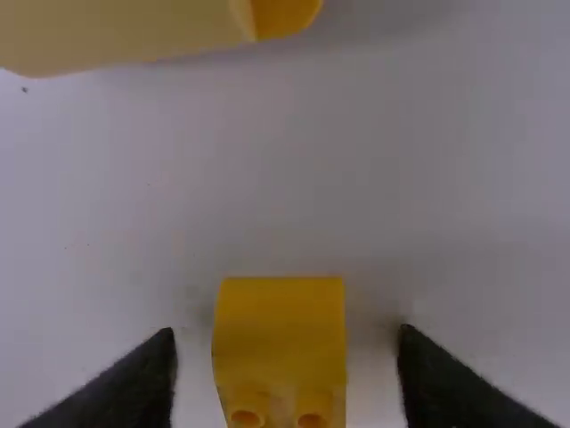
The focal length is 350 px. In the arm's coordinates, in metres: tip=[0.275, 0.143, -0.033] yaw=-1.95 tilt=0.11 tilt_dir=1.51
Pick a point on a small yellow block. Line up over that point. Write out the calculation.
Small yellow block: at (278, 331)
Going straight down, the gripper lands at: (288, 346)
Gap right in the image: about -0.001 m
Gap up in the image: about 0.017 m
Image right, in the arm's axes = (cos(yaw), sin(yaw)) = (cos(-1.95), sin(-1.95)) = (-0.370, -0.929)
Image up, in the arm's axes = (-sin(yaw), cos(yaw)) = (0.929, -0.370)
Move = gap right * image right + gap up * image up = -0.001 * (-0.370, -0.929) + 0.017 * (0.929, -0.370) = (0.016, -0.005) m
New position = tip + move = (0.275, 0.143) + (0.016, -0.005) = (0.291, 0.138) m
Length of the move = sqrt(0.016^2 + (-0.005)^2) = 0.017 m
Lined up already (within 0.02 m)? 0.017 < 0.02, so yes
